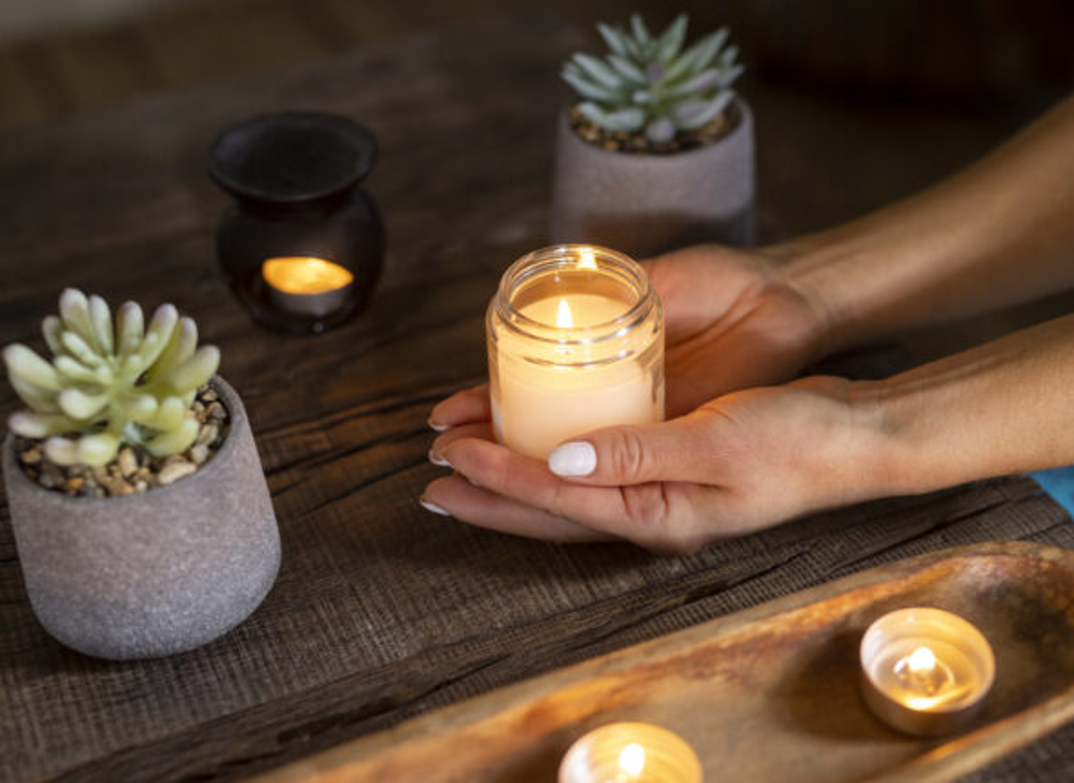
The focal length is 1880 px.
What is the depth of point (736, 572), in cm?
70.0
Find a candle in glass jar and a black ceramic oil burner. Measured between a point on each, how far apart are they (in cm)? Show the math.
Candle in glass jar: at (574, 348), depth ≈ 67.8 cm
Black ceramic oil burner: at (299, 219), depth ≈ 76.4 cm
Offset across the image ≈ 12.3 cm
Depth offset = 76.4 - 67.8 = 8.6 cm
Total distance = √(offset across the image² + depth offset²) = √(12.3² + 8.6²) = 15.0 cm
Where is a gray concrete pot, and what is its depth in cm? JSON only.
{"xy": [654, 193], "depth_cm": 79.9}
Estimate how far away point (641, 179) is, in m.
0.795
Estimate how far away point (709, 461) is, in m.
0.683
